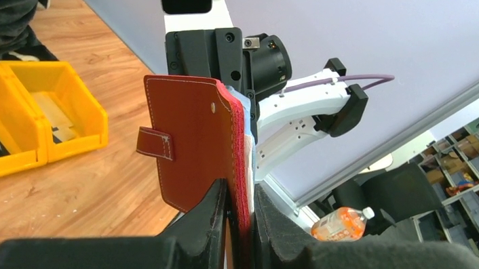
gripper approach offset of the red cover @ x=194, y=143 - 27 millimeters
the red cover lateral side relative to the gripper - Left
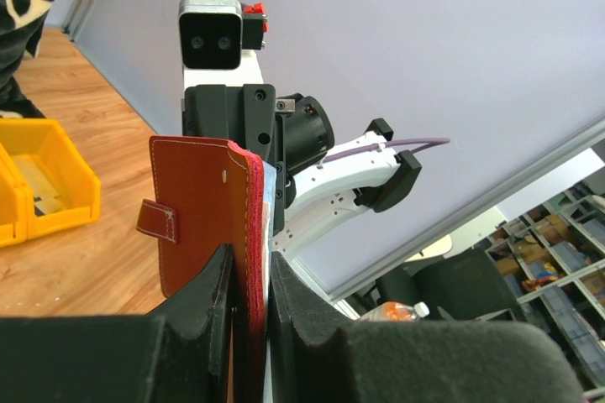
gripper approach offset of the red card holder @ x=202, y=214 - 16 millimeters
the red card holder lateral side relative to the gripper - Left
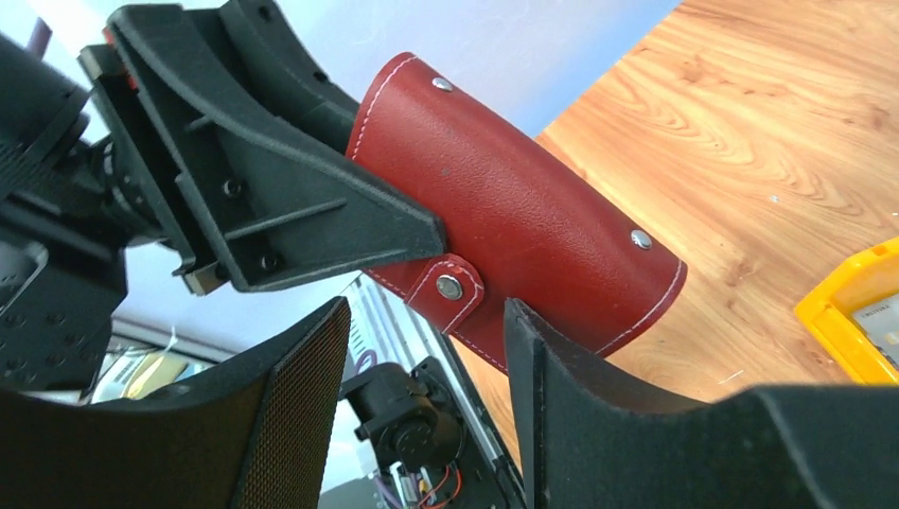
gripper approach offset of the metal stud @ x=447, y=283 - 7 millimeters
the red cover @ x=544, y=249 lateral side relative to the gripper - Right
